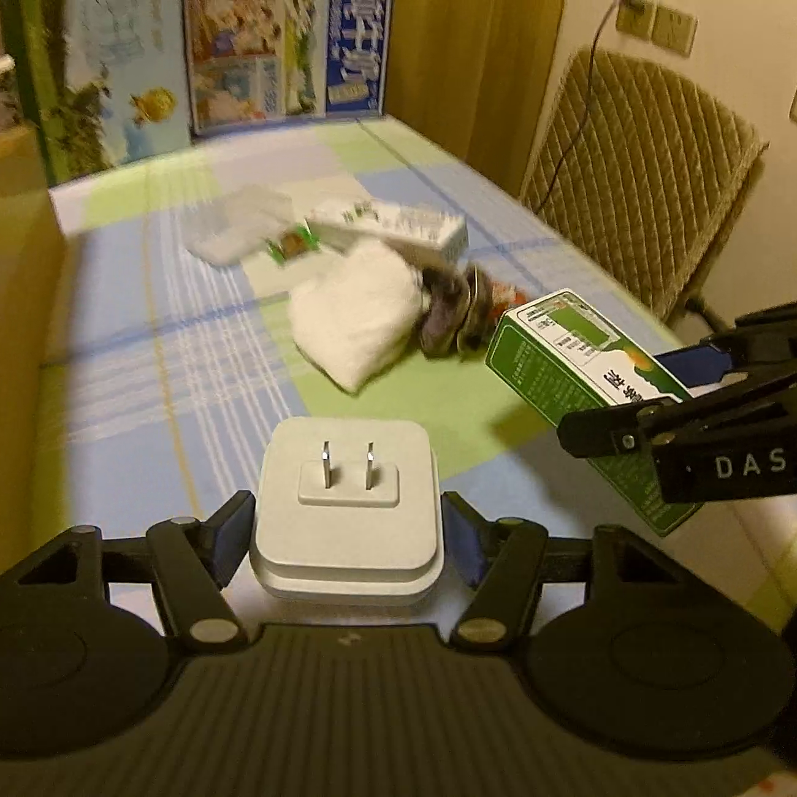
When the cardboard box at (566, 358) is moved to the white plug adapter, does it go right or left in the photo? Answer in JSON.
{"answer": "left"}
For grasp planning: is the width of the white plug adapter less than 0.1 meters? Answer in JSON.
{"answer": true}
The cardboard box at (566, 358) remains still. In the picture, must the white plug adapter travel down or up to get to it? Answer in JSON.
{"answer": "up"}
